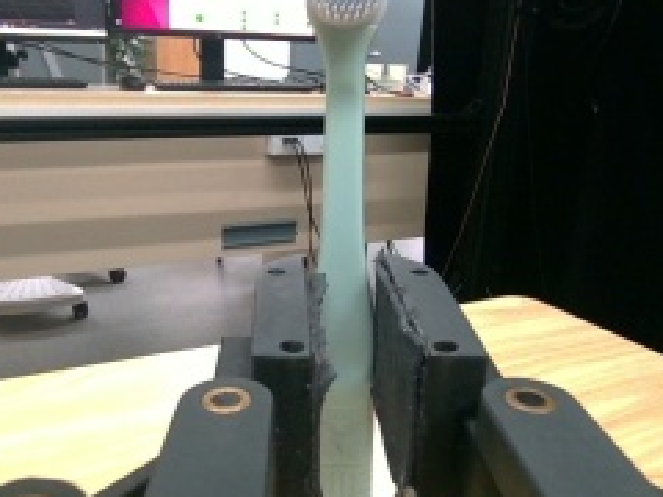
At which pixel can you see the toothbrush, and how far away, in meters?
(341, 285), 0.104 meters

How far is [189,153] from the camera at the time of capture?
1.45m

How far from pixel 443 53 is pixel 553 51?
0.796ft

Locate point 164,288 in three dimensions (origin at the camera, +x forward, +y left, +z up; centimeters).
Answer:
(223.7, 63.8, -15.3)

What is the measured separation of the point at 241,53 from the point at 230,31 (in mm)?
144

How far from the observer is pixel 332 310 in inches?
4.08

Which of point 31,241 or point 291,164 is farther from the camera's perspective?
point 291,164

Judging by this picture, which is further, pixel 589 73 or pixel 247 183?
pixel 247 183

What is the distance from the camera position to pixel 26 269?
1.36 m

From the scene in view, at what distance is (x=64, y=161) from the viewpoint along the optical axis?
1330 millimetres

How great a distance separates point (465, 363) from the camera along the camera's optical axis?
7.8 cm

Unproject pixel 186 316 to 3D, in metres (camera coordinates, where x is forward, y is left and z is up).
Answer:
(1.987, 0.491, -0.229)

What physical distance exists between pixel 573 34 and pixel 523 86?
0.14 m

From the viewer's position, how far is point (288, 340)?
0.265ft

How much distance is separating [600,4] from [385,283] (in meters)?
1.43

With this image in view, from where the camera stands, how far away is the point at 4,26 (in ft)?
5.11

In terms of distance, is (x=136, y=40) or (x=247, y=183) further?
(x=136, y=40)

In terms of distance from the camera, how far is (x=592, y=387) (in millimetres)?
428
